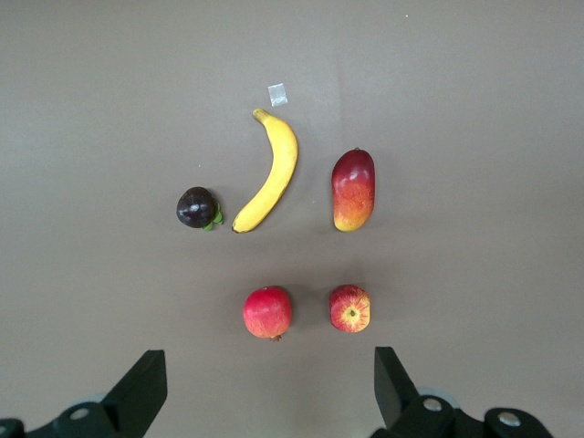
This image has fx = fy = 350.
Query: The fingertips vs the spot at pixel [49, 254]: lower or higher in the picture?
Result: lower
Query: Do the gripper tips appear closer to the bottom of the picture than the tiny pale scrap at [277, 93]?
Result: yes
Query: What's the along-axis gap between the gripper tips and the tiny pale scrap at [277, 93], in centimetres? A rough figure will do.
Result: roughly 39 centimetres
